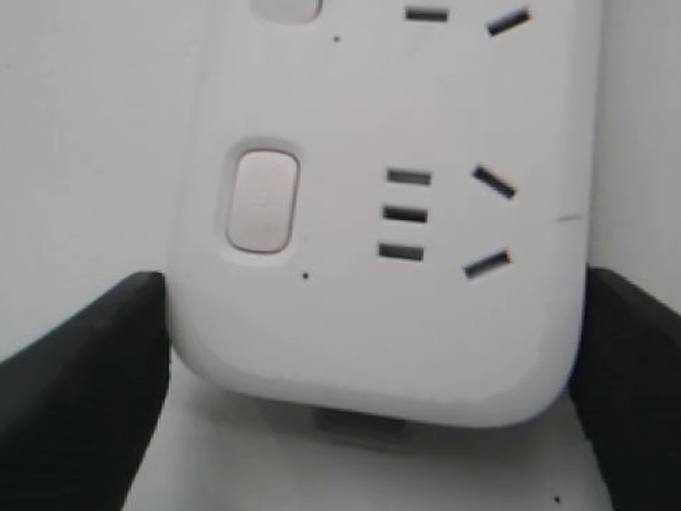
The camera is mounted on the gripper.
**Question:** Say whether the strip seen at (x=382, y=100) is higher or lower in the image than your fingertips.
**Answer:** Higher.

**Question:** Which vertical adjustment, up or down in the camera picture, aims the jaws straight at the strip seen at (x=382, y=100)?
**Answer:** Up.

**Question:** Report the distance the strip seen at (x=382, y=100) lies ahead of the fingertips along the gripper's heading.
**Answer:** 0.8 centimeters.

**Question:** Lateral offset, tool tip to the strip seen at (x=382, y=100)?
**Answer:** 0.1 centimeters to the right.

